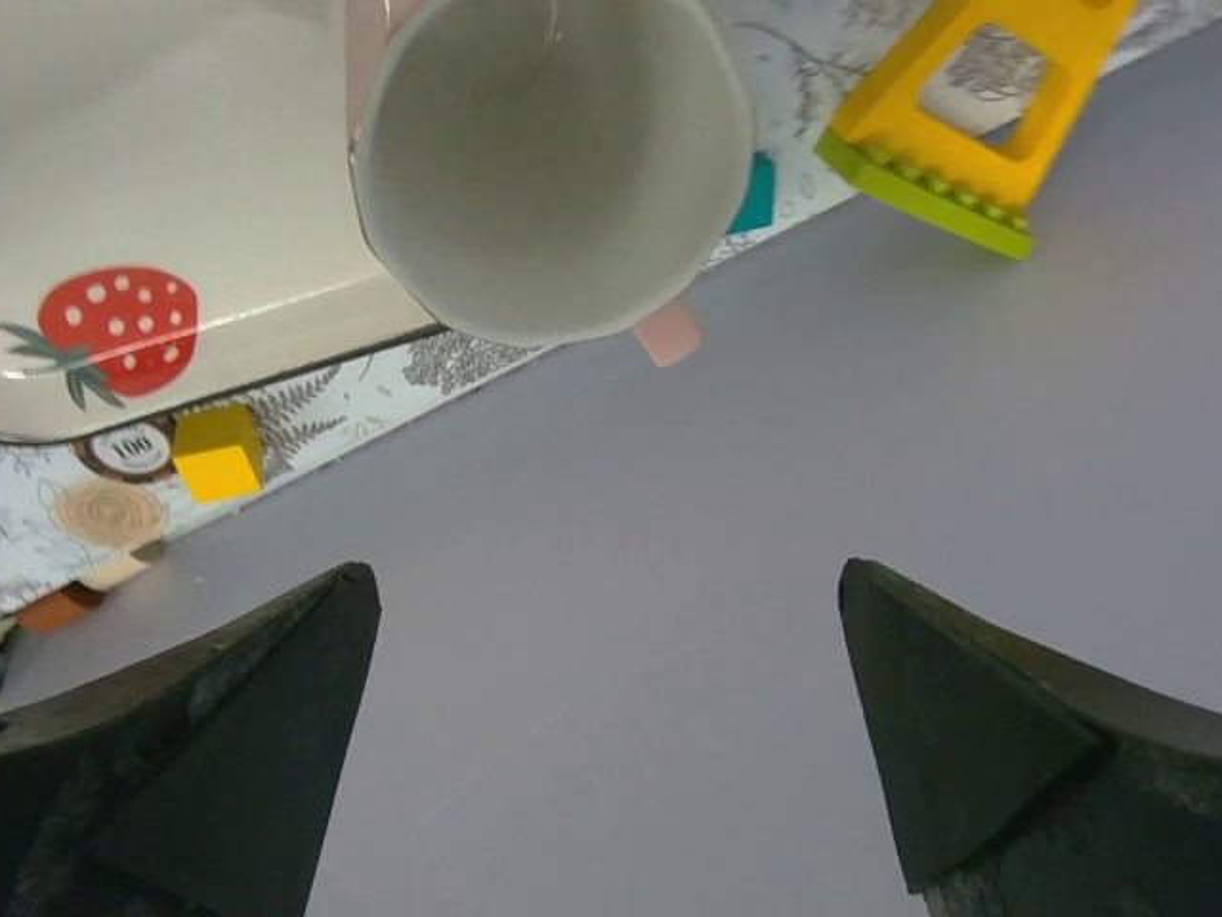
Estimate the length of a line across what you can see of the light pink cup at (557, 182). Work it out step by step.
Physical span ≈ 8.1 cm
Edges: (354, 182), (747, 182)
Span in the image = 747 − 354 = 393 px
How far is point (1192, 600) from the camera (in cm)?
23.4
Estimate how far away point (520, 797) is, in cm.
27.4
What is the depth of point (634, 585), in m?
0.304
